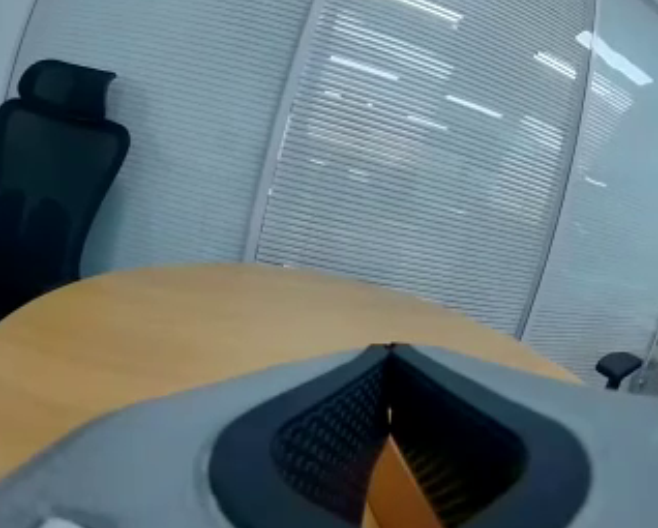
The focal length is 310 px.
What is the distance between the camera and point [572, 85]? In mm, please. 880 mm from the camera.
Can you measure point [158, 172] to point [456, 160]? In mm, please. Looks like 1012 mm.
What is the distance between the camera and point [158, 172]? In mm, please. Its depth is about 979 mm.
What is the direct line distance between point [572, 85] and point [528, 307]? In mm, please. Approximately 964 mm.
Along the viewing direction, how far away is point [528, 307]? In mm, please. It's about 1163 mm away.
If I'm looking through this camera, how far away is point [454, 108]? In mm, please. 916 mm or so.
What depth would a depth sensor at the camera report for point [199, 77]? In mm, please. The depth is 886 mm.
